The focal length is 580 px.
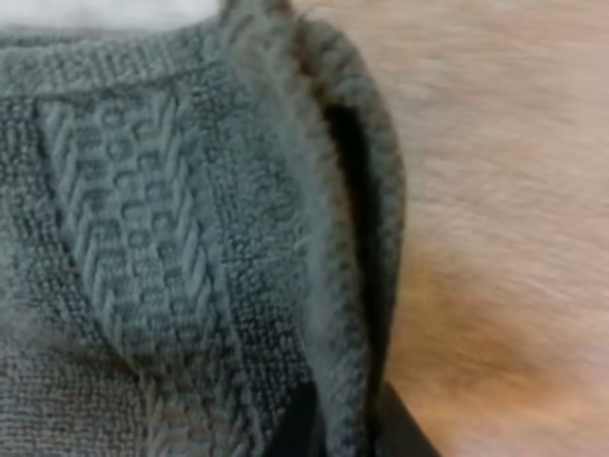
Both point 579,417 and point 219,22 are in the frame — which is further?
point 579,417

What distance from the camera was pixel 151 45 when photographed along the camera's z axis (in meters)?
0.13

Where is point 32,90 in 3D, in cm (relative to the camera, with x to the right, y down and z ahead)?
(-6.4, -3.4, 13.5)

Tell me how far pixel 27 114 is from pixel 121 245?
3.7 cm

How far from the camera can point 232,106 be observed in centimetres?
13.2

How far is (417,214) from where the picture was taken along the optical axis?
0.492ft

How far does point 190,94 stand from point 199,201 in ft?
0.08

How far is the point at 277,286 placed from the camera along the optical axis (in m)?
0.13

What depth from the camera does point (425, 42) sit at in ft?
0.46

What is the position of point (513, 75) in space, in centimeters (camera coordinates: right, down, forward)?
(5.0, -4.0, 14.3)

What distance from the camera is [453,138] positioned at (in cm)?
14.6

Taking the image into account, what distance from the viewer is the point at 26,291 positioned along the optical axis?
0.14 metres

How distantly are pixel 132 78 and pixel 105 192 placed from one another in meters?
0.03

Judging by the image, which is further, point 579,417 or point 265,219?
point 579,417

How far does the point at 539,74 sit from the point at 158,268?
0.10 metres

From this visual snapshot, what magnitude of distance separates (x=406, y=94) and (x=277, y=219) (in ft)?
0.15

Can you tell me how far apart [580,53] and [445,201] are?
0.05 m

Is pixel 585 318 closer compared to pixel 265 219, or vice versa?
pixel 265 219

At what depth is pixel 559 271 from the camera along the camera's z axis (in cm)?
15.3

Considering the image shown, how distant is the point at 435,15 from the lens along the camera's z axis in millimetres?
139

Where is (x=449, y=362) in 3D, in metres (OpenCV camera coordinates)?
(0.037, 0.034, 0.157)
